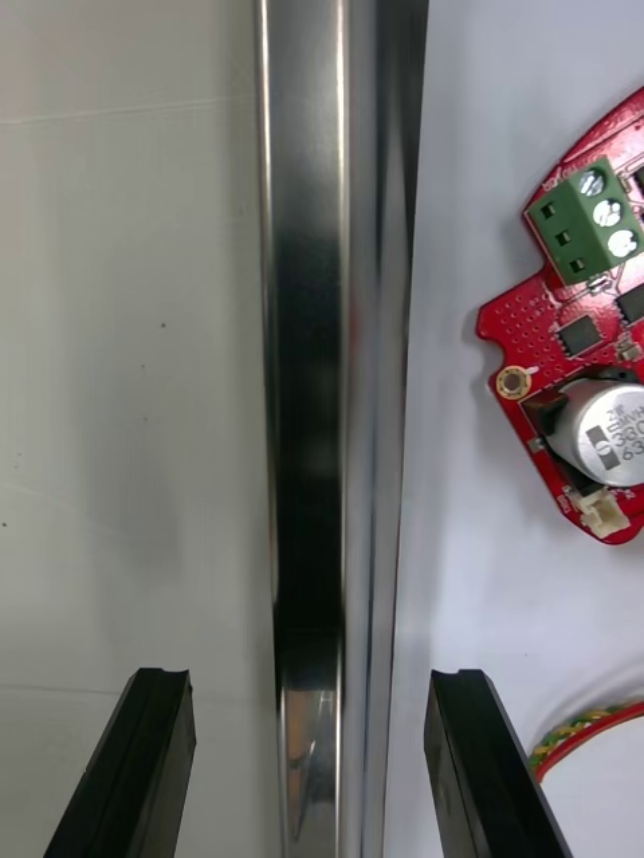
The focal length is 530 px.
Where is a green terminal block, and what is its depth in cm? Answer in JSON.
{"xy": [589, 221], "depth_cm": 7.6}
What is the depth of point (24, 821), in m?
0.150
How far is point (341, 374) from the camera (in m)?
0.072
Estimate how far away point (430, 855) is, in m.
0.140
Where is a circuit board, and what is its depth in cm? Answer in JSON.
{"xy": [573, 317], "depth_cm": 9.0}
